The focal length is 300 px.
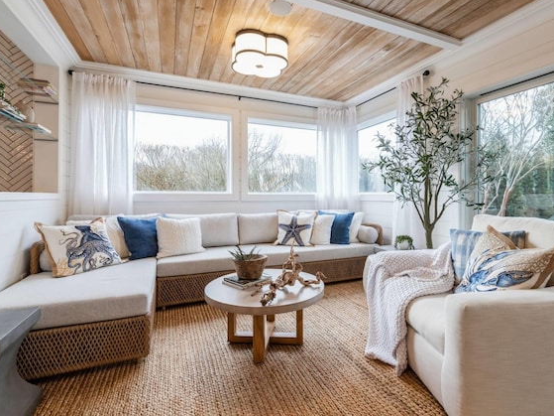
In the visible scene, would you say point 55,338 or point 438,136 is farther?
point 438,136

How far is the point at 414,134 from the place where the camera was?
115 inches

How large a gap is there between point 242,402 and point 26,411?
39.0 inches

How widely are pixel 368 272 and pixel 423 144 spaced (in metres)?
1.50

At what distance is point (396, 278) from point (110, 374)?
184 centimetres

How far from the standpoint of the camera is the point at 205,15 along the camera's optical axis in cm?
241

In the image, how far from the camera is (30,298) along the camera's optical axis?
69.6 inches

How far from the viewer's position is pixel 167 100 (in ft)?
12.4

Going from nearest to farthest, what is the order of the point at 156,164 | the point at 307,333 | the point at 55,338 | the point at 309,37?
the point at 55,338
the point at 307,333
the point at 309,37
the point at 156,164

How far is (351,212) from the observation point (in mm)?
3839

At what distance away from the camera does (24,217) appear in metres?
2.39

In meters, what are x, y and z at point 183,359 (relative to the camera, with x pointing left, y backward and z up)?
(0.59, -1.91, -0.96)

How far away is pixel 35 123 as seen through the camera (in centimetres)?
264

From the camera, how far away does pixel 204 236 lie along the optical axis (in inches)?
135

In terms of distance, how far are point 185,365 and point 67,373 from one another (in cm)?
66

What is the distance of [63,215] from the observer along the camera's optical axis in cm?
324

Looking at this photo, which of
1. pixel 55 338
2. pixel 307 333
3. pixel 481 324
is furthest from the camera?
pixel 307 333

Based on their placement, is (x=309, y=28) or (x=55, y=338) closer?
(x=55, y=338)

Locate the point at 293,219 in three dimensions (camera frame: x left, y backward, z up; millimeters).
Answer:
(-218, -3684, -148)

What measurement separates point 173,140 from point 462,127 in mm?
3390

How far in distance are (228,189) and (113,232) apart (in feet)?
5.10

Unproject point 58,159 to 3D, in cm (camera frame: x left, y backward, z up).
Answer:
(216, -305, 48)

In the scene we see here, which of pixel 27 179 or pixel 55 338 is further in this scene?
pixel 27 179
